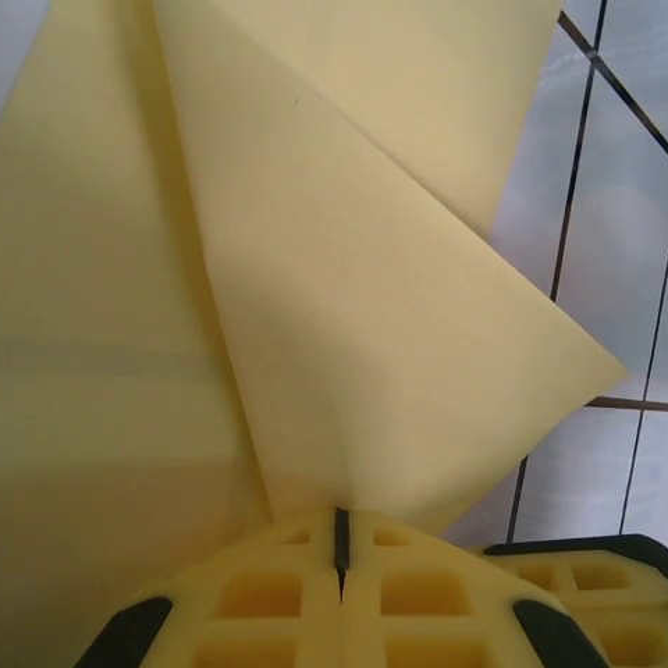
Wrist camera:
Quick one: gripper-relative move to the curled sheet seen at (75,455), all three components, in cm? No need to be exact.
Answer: 4 cm to the left, 3 cm up, 1 cm back
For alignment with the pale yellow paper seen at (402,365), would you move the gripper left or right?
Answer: Right
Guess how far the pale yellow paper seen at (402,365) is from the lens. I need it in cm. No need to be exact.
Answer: 10 cm
